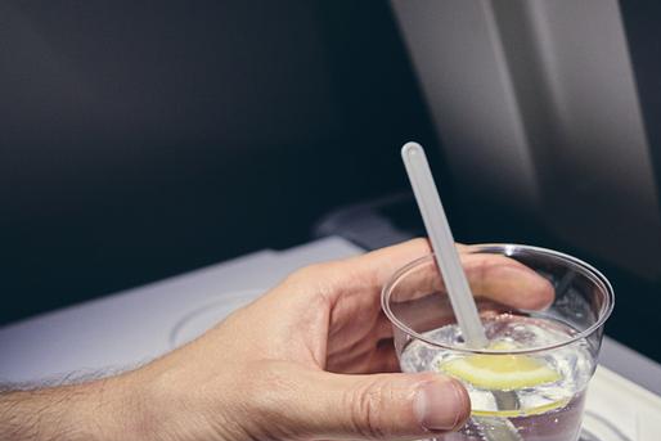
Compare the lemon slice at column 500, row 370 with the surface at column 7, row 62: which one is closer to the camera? The lemon slice at column 500, row 370
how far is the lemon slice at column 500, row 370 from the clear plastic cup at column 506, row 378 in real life Around 0.3 cm
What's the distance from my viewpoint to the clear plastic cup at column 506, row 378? Around 43.6 cm
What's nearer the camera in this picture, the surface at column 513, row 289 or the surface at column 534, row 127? The surface at column 513, row 289
